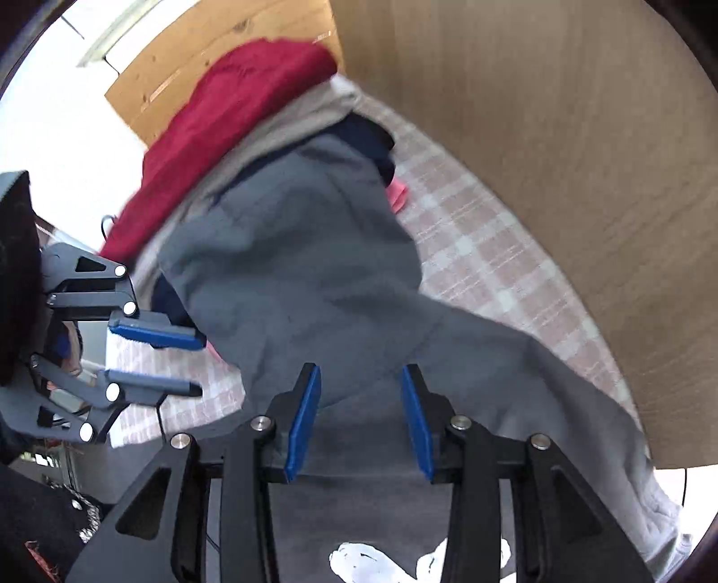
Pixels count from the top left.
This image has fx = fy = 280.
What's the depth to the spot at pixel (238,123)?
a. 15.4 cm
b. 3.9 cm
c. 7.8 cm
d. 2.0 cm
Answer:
a
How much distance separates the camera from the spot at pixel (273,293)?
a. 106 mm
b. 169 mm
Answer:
b
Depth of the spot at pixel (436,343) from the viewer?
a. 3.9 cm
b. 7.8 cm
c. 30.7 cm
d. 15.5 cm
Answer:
d
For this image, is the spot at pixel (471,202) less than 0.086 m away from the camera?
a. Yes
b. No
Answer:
b
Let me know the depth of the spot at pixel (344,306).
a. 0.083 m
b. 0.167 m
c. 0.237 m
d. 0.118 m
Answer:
b
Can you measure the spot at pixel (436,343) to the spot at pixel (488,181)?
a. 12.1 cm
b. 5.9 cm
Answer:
a
